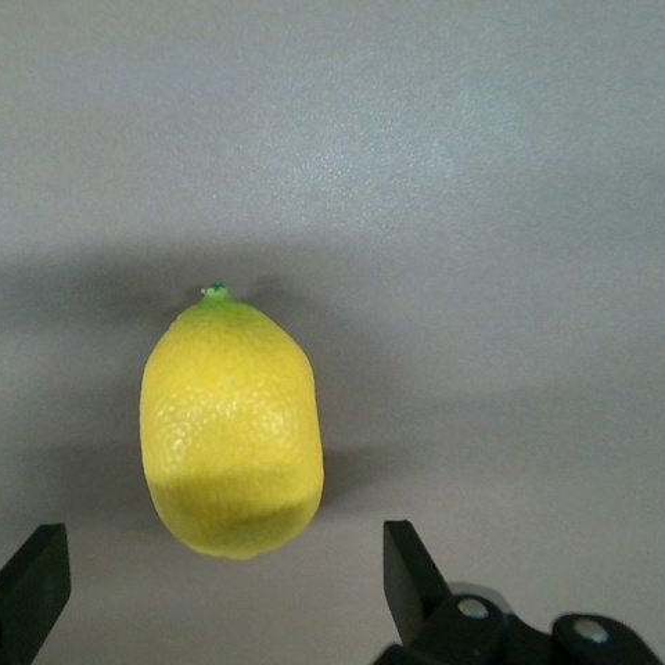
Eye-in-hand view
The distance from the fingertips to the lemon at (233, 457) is 1.1 inches.
